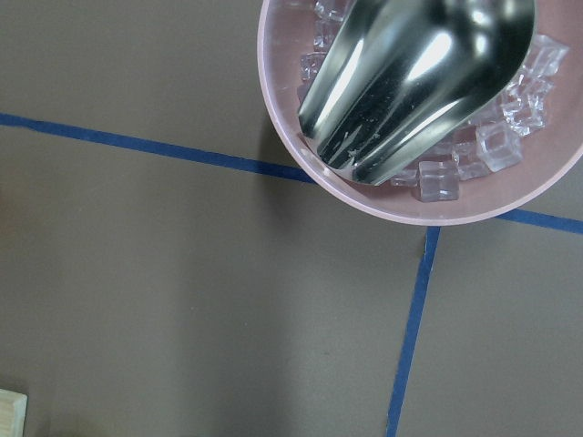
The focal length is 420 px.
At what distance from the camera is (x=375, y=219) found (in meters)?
0.337

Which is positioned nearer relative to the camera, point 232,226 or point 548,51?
point 548,51

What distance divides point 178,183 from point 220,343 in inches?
5.42

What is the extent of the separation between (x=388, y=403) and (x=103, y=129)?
32.5cm

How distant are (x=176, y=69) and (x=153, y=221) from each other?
0.410 ft

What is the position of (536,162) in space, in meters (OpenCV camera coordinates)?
(0.150, -0.034, 0.259)

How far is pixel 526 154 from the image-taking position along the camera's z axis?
0.893 feet

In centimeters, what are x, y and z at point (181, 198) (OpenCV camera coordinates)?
(-9.1, -1.5, 34.6)

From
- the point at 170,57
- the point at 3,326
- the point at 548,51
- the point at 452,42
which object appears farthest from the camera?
the point at 3,326

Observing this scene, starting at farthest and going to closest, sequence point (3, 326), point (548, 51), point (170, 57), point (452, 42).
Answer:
point (3, 326)
point (170, 57)
point (548, 51)
point (452, 42)

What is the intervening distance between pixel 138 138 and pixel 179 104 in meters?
0.044

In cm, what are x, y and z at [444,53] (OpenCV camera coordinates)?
(9.0, -9.7, 24.8)

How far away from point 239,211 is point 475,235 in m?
0.189

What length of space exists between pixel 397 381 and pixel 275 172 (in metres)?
0.196

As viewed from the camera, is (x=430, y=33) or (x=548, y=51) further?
(x=548, y=51)

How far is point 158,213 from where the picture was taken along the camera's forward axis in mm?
348

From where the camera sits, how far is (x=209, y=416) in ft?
1.167

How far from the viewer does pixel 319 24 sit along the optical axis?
0.963 ft

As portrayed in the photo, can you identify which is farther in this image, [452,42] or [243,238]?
[243,238]

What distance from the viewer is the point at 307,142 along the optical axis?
0.898 feet

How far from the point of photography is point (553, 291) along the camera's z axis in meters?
0.330

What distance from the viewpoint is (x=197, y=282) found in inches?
13.77

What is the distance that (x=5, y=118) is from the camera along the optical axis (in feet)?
1.155
